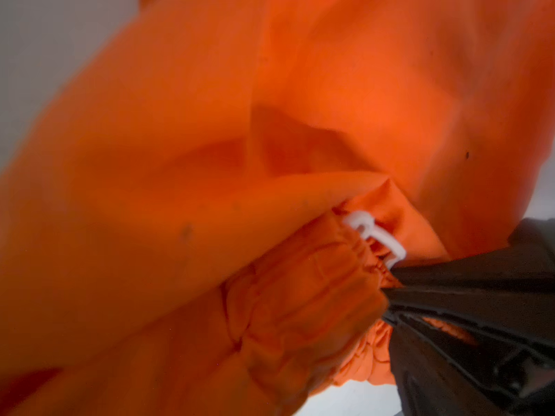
From the lens, the spot at pixel (x=301, y=106) is about 0.09 metres away.
The photo places the spot at pixel (x=436, y=38) at a depth of 0.10 metres.
The actual distance between the spot at pixel (x=412, y=17) and the spot at pixel (x=25, y=62) is close to 0.13 metres.
Of the spot at pixel (x=412, y=17) and the spot at pixel (x=25, y=62), the more remote from the camera is the spot at pixel (x=412, y=17).
The z-distance from the camera to the spot at pixel (x=114, y=376) is 0.07 metres.
